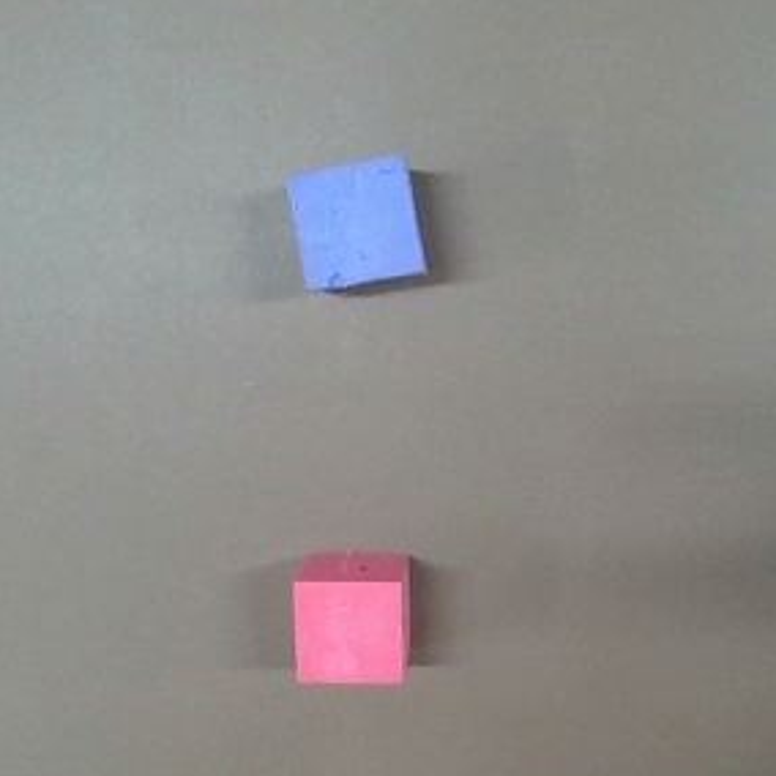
Q: Estimate the purple-blue block at (353, 209)'s real width, not how big it looks in the image. No need to be exact.
A: Close to 6 cm.
Q: Tell me if the red block at (353, 597) is wider than 8 cm. (Y/N)
A: N
Q: The red block at (353, 597) — depth? No need to be exact.
A: 58 cm.
Q: depth from camera for the purple-blue block at (353, 209)
No need to be exact.
A: The depth is 54 cm.
